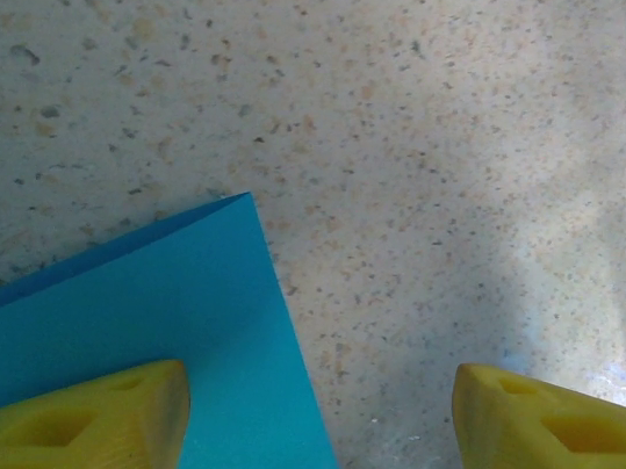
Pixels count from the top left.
does point (276,9) sit closer to the lens than point (45,103) does
Yes or no? No
What's the camera's distance to point (193,16)? I need it in inches. 4
How much distance separates the camera from point (160,218)? I need it in inches. 4
The blue paper at pixel (151,315) is how far from the camera? I need it in inches. 4
